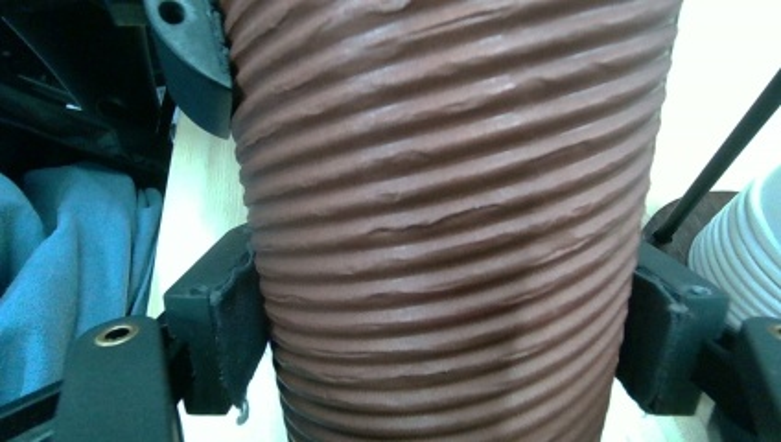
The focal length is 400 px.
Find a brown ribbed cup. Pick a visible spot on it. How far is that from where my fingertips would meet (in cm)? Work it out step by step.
Where the fingertips would meet: at (421, 244), depth ≈ 11.2 cm
Brown ribbed cup: at (446, 122), depth ≈ 4.7 cm
Ahead = object depth − fingertip depth = 4.7 − 11.2 = -6.5 cm
Right of the fingertips ≈ -0.2 cm
Down from the fingertips ≈ -1.8 cm
Total distance = √(ahead² + right² + down²) = √((-6.5)² + (-0.2)² + (-1.8)²) = 6.7 cm
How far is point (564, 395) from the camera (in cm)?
6.1
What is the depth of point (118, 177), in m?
0.283
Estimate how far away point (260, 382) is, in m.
0.185
